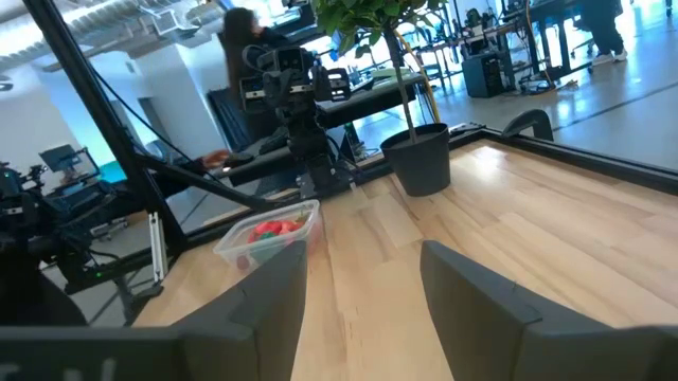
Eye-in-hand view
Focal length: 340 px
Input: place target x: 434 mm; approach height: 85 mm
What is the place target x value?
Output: 434 mm
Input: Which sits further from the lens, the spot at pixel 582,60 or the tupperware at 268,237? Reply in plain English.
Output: Comparing how far the tupperware at 268,237 and the spot at pixel 582,60 are from the camera, the farther is the spot at pixel 582,60.
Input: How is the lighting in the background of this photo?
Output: The background is brightly lit, with some areas washed out to white.
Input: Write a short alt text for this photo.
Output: A tilted view past dark gripper fingers of a wooden tabletop with a potted plant and a clear plastic container, in a bright workspace.
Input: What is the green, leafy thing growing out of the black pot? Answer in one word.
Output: Plant
